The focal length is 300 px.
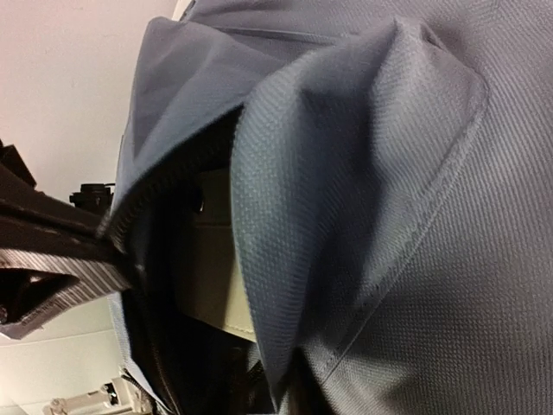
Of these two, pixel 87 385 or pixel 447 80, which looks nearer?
pixel 447 80

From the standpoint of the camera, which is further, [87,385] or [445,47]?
[87,385]

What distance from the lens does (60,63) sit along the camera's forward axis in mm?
427

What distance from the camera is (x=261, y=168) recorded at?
0.065 metres

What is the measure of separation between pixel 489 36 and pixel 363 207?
2.57 inches

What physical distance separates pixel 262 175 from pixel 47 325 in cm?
191.8

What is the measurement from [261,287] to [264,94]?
0.147 feet

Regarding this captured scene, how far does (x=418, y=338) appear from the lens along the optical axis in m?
0.071

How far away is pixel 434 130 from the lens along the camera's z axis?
0.068 m

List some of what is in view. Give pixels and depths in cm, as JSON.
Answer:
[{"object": "student bag", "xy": [432, 216], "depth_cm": 6.9}]

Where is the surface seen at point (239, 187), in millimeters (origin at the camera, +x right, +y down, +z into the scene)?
(-7, -5, 66)

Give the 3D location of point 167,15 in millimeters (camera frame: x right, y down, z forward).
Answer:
(-203, -379, 480)

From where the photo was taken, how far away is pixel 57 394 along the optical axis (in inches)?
56.42

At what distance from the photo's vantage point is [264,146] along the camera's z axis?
0.065 m

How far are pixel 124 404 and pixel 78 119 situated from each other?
0.937 m

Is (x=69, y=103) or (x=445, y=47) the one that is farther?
(x=69, y=103)

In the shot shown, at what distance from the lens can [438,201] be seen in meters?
0.068

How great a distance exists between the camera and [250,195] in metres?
0.066
